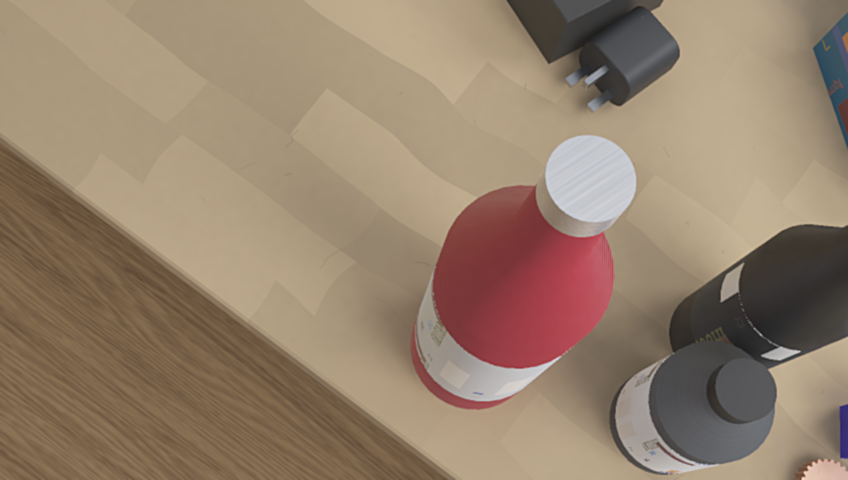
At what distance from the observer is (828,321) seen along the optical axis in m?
0.48

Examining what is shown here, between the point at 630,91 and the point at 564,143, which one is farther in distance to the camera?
the point at 630,91

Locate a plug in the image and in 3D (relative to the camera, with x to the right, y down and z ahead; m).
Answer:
(625, 58), at (0.126, -0.113, 0.645)

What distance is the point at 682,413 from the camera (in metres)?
0.52

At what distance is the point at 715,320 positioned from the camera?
1.841 ft

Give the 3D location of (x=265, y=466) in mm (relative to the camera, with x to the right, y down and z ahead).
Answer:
(-194, 277, 1267)

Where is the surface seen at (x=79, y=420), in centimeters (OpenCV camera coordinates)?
(-42.1, 22.0, 126.4)

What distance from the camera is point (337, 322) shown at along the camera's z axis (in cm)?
62.3

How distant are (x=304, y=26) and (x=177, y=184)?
13.4 centimetres

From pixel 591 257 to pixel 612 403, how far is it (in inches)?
9.47

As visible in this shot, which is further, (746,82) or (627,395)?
(746,82)

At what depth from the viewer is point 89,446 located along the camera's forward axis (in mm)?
1257

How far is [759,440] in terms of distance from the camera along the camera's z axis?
52.3 cm

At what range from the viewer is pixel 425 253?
2.097 ft

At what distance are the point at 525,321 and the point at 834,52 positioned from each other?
1.238ft

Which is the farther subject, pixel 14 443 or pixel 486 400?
pixel 14 443

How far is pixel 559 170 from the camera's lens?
337 millimetres

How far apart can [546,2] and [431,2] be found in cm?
8.7
